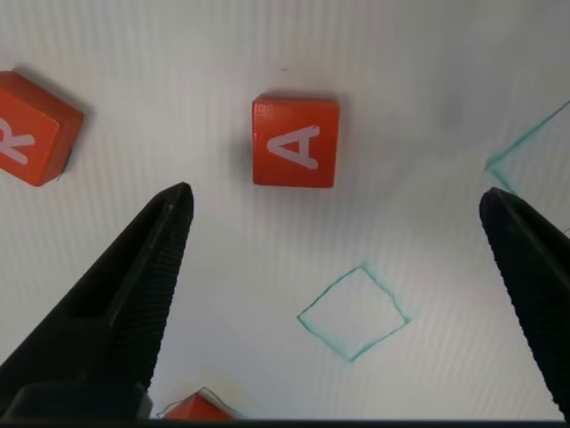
Of the point at (172,48) and the point at (254,265), the one in front from the camera's view is the point at (172,48).
The vector from the point at (254,265) to the block at (296,142) has a length of 2.6 inches.
The point at (316,77) and the point at (331,101) sit about 0.5 inches from each other.
The estimated depth of the block at (296,142) from the camera is 5.2 inches.
From the lens, the point at (315,408) is about 8.2 inches away.
The distance from the camera to the point at (5,203) is 6.7 inches.
The scene depth at the point at (158,25) is 5.3 inches.
